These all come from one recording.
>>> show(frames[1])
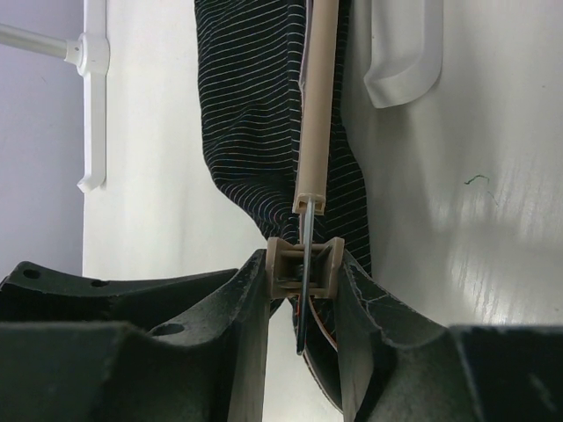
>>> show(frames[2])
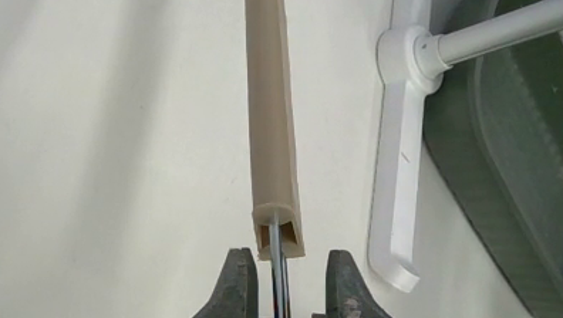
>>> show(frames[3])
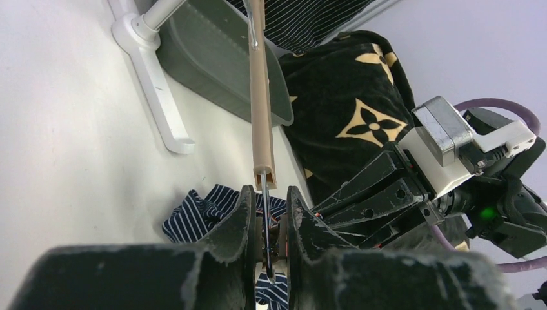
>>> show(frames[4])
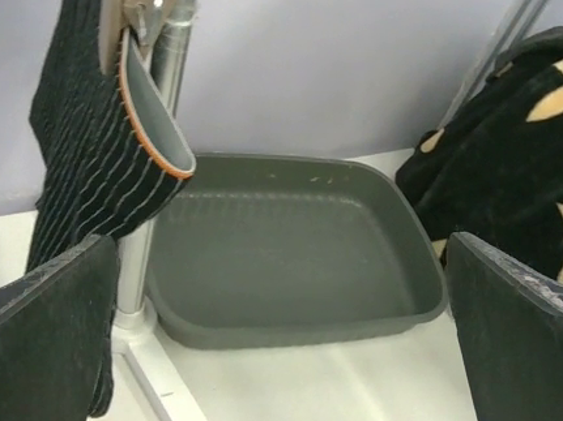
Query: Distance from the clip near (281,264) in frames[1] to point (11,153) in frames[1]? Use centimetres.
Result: Around 64.0 centimetres
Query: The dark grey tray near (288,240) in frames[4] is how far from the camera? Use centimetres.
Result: Around 72.6 centimetres
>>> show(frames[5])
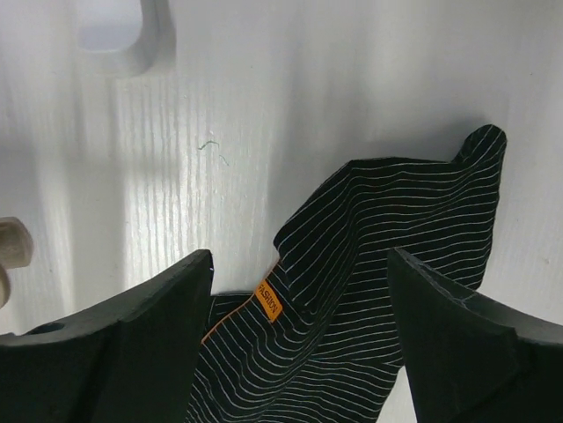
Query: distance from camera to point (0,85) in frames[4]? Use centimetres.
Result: Around 51.9 centimetres
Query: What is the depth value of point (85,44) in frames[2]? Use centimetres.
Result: Around 29.6 centimetres
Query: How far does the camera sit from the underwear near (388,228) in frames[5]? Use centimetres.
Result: Around 20.0 centimetres
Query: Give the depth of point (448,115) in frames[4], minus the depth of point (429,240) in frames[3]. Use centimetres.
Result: 29.7 centimetres
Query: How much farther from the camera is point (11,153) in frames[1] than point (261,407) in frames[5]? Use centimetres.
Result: 39.3 centimetres
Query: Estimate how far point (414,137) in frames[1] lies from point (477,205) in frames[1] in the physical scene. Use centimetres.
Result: Around 4.7 centimetres
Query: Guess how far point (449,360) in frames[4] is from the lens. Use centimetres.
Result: Around 67.3 centimetres
